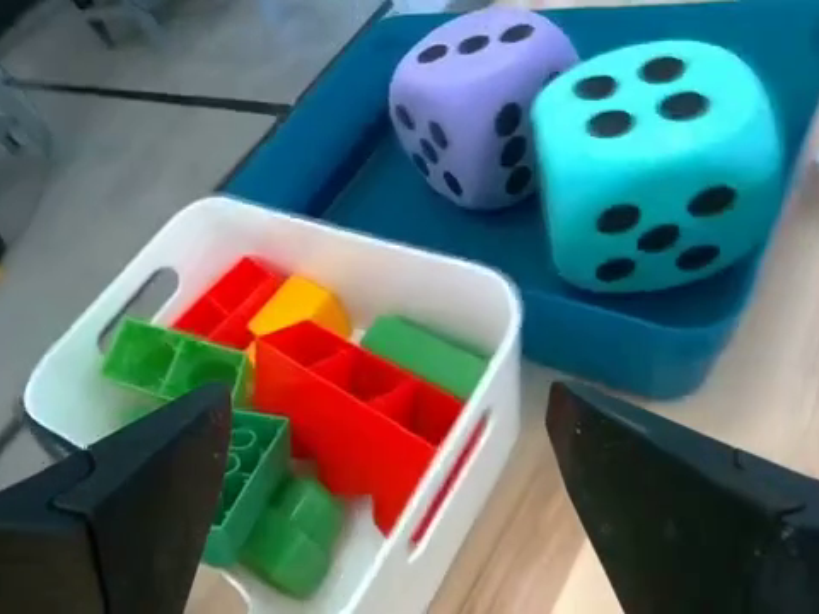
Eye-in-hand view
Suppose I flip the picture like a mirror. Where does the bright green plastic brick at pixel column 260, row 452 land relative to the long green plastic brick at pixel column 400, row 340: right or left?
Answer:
right
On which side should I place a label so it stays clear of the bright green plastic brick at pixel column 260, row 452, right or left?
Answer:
right
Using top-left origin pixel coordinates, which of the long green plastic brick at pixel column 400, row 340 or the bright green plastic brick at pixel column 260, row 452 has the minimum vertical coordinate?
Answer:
the long green plastic brick
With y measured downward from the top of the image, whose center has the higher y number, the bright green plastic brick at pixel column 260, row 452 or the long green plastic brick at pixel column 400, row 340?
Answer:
the bright green plastic brick
